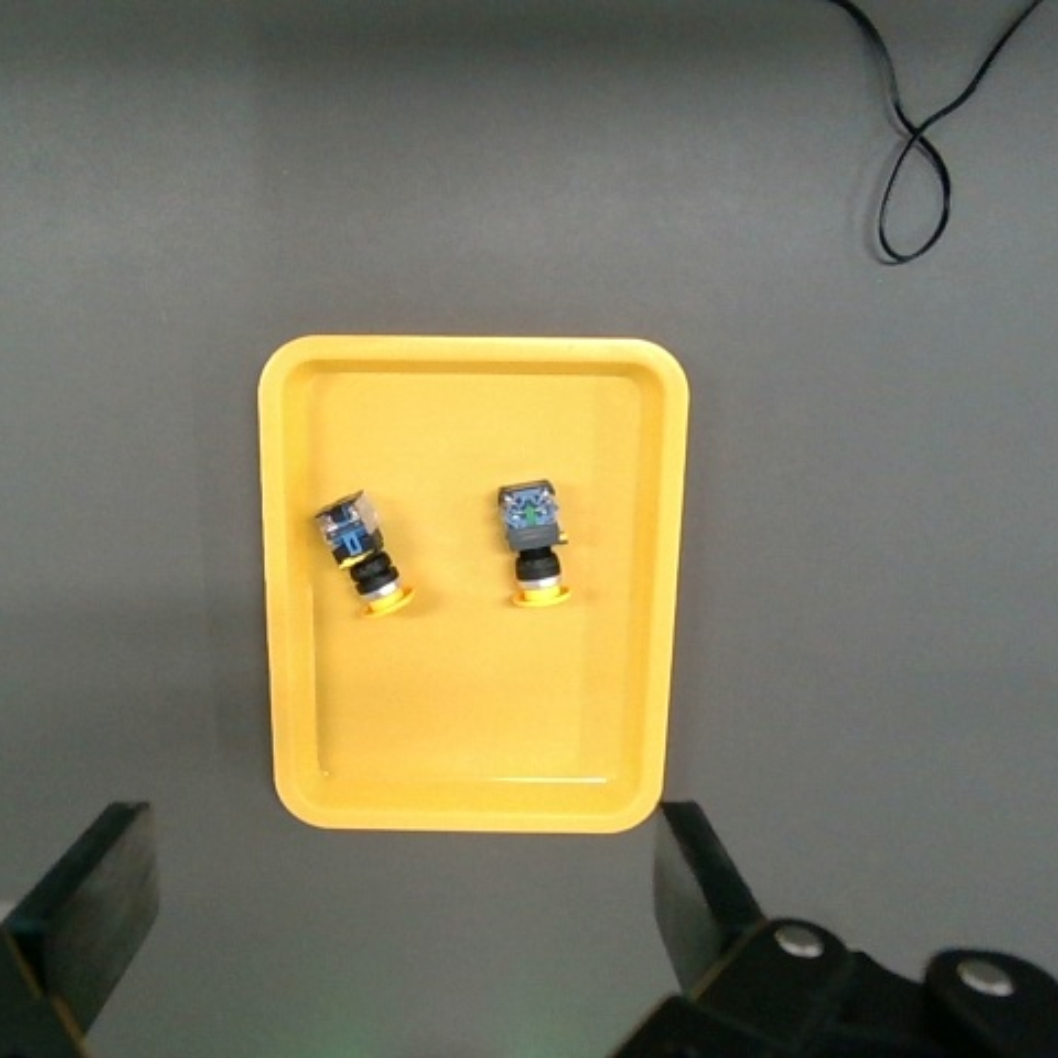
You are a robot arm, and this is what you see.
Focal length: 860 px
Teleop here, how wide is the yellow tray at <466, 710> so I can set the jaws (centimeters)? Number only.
26.6

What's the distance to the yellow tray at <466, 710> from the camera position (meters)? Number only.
0.599

